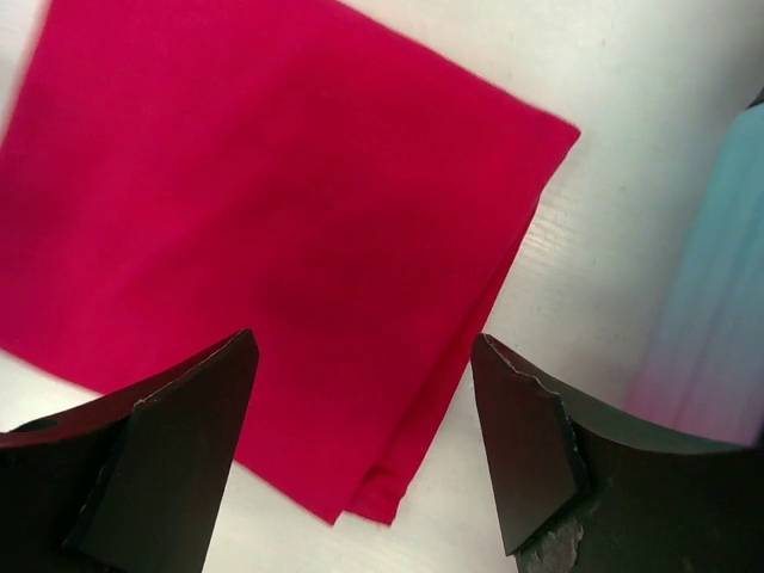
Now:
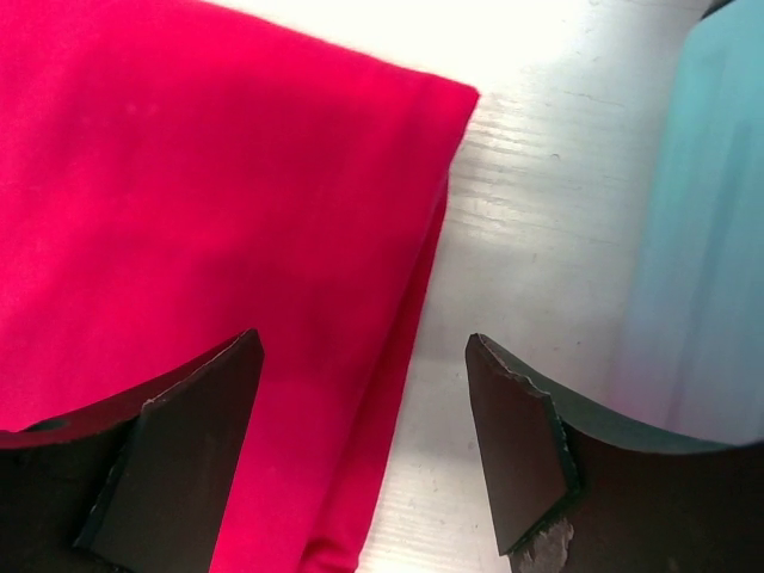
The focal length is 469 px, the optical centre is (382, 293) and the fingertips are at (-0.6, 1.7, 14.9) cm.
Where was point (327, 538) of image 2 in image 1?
[386, 467]
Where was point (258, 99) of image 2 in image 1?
[414, 107]
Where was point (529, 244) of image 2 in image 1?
[591, 251]
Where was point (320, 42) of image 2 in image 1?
[469, 75]
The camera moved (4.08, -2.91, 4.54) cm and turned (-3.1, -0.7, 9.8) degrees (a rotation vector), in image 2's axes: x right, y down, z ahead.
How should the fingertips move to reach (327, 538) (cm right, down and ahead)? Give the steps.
Match in image 1: (386, 467)
Lens distortion: small
Corrected for the turn = (386, 467) rotated by (3.1, 0.7, -9.8) degrees = (418, 435)
Shift in y = 435 - 538 = -103 px
Pixels from centre = 435 - 293 = 142 px
Depth = (focal length * move down - pixels from centre * move ahead) / shift = (469 * (-2.91) - 142 * 4.54) / (-103) = (-1364.79 - 644.68) / (-103) = -2009.47 / (-103) = 19.5 cm
Right of the camera = (x - centre x) * depth / focal length = (327 - 382) * 19.5 / 469 = -2.3 cm
Down from the camera = (y - centre y) * depth / focal length = (538 - 293) * 19.5 / 469 = 10.2 cm
Offset = (right, down, depth) - fingertips = (-2.3, 10.2, 19.5) - (-0.6, 1.7, 14.9) = (-1.7, 8.5, 4.6) cm
Between the fingers? no
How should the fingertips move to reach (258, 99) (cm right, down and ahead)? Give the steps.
Match in image 1: (414, 107)
Lens distortion: small
Corrected for the turn = (414, 107) rotated by (3.1, 0.7, -9.8) degrees = (385, 74)
Shift in x = 385 - 258 = 127 px
Pixels from centre = 385 - 382 = 3 px
Depth = (focal length * move right - pixels from centre * move ahead) / shift = (469 * 4.08 - 3 * 4.54) / 127 = (1913.52 - 13.62) / 127 = 1899.9 / 127 = 15.0 cm
Right of the camera = (x - centre x) * depth / focal length = (258 - 382) * 15.0 / 469 = -4.0 cm
Down from the camera = (y - centre y) * depth / focal length = (99 - 293) * 15.0 / 469 = -6.2 cm
Offset = (right, down, depth) - fingertips = (-4.0, -6.2, 15.0) - (-0.6, 1.7, 14.9) = (-3.4, -7.9, 0.1) cm
Between the fingers? no
